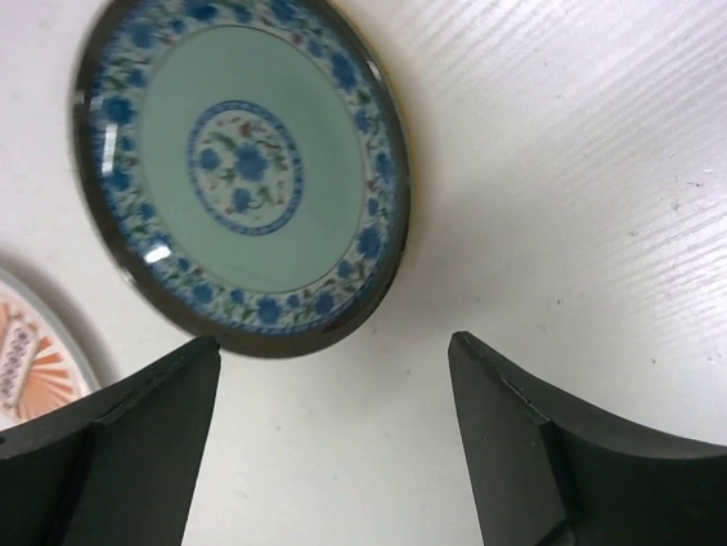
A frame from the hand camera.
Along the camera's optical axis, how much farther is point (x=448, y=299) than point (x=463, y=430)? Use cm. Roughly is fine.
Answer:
7 centimeters
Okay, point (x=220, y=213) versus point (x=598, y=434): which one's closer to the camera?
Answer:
Point (x=598, y=434)
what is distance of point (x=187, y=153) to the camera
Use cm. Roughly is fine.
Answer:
21 centimeters
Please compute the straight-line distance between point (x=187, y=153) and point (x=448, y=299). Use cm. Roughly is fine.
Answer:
12 centimeters
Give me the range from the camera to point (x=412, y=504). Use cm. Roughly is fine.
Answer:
25 centimeters
